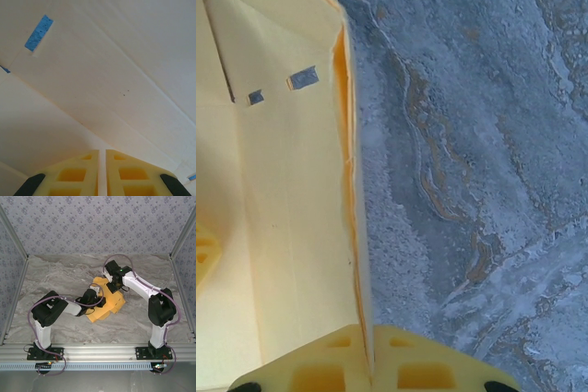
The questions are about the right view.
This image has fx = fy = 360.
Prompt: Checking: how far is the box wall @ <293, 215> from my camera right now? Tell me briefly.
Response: The distance between the lens and the box wall @ <293, 215> is 17.4 centimetres.

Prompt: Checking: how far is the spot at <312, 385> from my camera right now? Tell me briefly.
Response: The distance between the lens and the spot at <312, 385> is 7.1 centimetres.

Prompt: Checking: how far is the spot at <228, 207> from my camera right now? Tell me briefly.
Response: The distance between the lens and the spot at <228, 207> is 16.9 centimetres.

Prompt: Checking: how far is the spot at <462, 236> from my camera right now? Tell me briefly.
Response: The distance between the lens and the spot at <462, 236> is 20.4 centimetres.

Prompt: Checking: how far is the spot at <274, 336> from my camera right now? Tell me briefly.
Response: The distance between the lens and the spot at <274, 336> is 17.8 centimetres.

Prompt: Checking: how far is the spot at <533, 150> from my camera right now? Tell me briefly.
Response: The distance between the lens and the spot at <533, 150> is 20.6 centimetres.

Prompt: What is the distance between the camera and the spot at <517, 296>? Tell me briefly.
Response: The z-distance from the camera to the spot at <517, 296> is 21.4 centimetres.

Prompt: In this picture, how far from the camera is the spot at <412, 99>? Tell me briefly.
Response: The range from the camera to the spot at <412, 99> is 19.0 centimetres.

